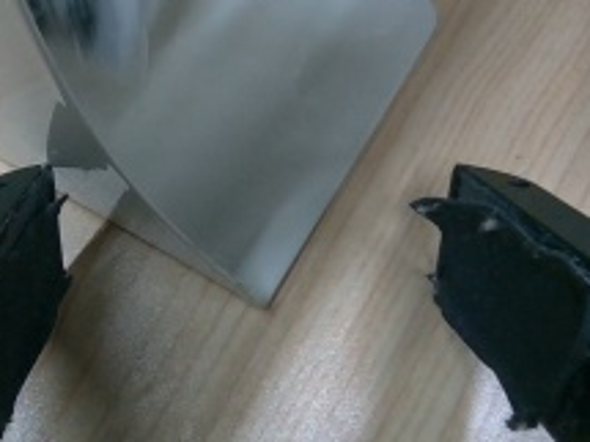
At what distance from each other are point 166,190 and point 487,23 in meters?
0.082

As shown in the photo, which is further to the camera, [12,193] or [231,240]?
[231,240]

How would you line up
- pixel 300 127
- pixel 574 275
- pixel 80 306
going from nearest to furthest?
pixel 574 275, pixel 80 306, pixel 300 127

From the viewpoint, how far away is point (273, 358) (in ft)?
0.328

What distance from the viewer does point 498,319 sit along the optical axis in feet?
0.280

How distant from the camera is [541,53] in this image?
0.137 meters

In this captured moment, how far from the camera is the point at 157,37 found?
12.6 centimetres

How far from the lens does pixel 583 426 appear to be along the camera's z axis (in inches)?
2.97

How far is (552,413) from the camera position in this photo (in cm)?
7.6

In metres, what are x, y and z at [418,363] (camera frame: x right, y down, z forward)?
(0.020, 0.024, 0.103)

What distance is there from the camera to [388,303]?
107 millimetres

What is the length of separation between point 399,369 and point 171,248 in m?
0.044

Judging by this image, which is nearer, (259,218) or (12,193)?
(12,193)

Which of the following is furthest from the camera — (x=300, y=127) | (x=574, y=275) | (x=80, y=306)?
(x=300, y=127)

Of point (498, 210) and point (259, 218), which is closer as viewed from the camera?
point (498, 210)

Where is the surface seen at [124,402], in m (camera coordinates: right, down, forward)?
(-0.028, 0.029, 0.094)

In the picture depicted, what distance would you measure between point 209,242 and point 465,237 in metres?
0.043

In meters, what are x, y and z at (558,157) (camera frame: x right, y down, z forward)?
(0.051, -0.012, 0.125)

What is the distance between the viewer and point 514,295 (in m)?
0.082

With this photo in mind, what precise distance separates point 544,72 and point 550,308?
0.075 m

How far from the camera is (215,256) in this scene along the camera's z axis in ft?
0.347

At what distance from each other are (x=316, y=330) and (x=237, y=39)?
6.5 cm
